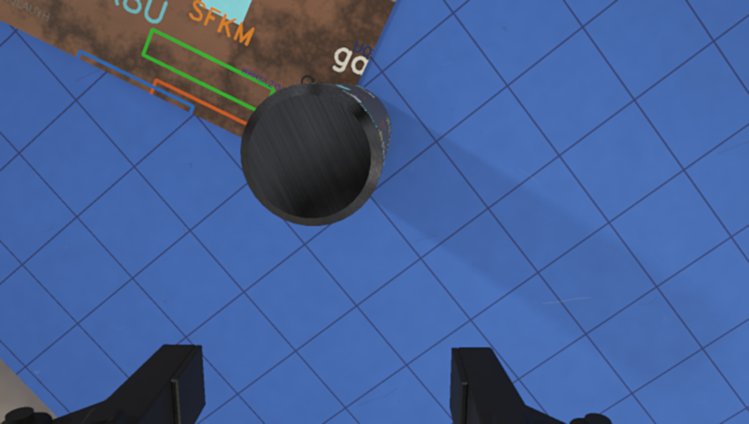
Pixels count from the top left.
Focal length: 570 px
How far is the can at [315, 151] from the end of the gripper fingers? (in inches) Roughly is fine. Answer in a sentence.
I estimate 4 inches.

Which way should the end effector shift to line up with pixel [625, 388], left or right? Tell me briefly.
Confirmed: right.

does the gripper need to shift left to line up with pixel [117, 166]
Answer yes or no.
yes

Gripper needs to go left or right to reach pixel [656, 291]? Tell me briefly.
Confirmed: right.

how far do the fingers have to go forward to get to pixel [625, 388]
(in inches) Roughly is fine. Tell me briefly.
About 8 inches.

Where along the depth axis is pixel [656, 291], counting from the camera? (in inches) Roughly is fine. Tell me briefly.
Roughly 14 inches.

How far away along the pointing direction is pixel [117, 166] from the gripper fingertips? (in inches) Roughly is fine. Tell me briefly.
Approx. 9 inches.

